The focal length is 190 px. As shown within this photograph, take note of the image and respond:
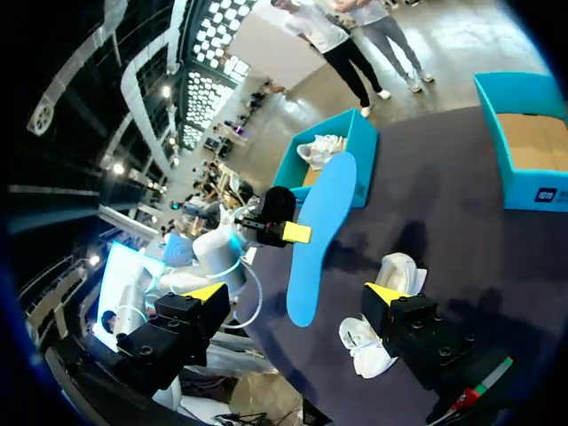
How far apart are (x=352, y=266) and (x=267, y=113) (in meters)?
6.44

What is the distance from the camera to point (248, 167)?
4.64m

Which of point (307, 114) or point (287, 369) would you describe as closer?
point (287, 369)

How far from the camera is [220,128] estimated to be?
6.03 m

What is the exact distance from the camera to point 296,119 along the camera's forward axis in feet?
11.57

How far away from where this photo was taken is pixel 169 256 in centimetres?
253.0

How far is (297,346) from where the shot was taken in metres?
0.51

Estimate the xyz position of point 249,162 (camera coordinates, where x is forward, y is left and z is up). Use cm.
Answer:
(473.8, 124.7, 148.1)

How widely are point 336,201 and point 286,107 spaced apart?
5.25 meters

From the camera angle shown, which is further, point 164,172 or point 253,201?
point 164,172

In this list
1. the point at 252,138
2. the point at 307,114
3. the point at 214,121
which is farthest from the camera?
the point at 214,121

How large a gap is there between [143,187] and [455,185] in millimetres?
8229

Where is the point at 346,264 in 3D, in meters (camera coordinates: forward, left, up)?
(0.512, -0.143, -0.134)

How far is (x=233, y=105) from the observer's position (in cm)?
588.1

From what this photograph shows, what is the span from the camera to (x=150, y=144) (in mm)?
5194

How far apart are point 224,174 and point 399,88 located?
2.77 meters

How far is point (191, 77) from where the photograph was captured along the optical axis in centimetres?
473.2

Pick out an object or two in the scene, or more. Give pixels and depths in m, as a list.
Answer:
- shoe (372,358): 0.279 m
- insole (319,222): 0.245 m
